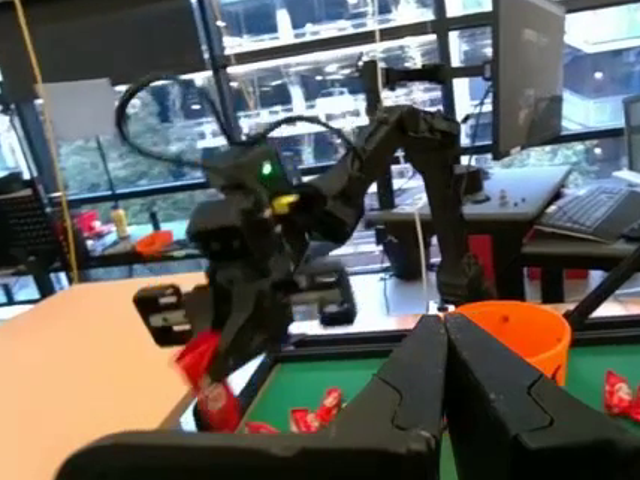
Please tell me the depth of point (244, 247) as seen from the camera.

0.402 m

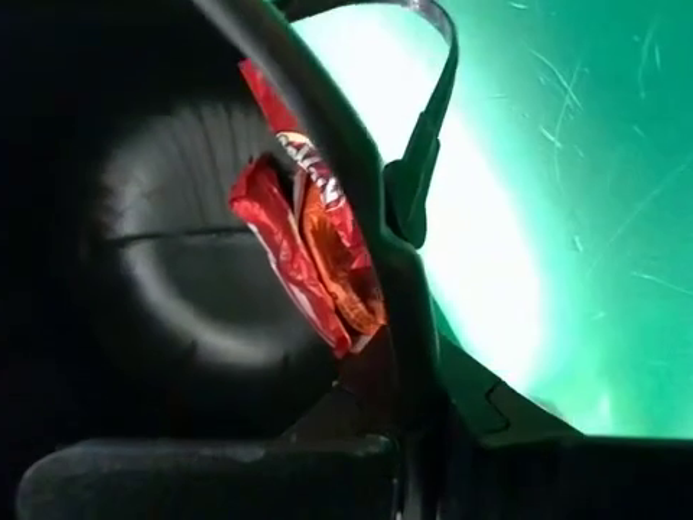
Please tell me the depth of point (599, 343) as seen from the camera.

0.208 m

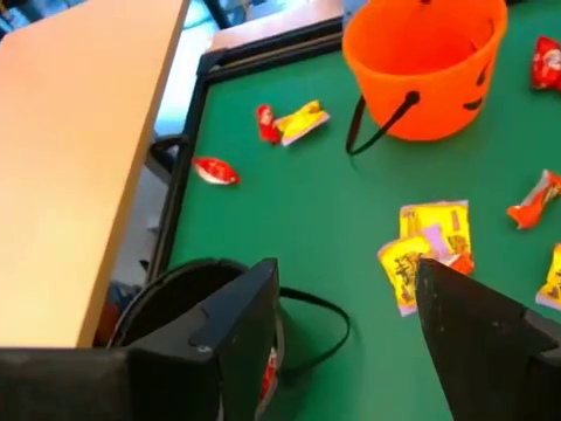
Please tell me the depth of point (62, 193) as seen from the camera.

0.714 m

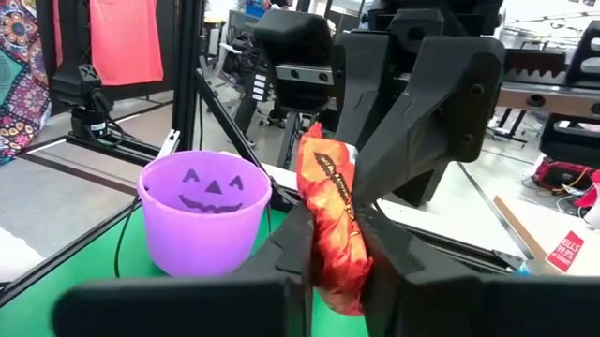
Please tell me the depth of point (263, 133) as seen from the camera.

3.158 m

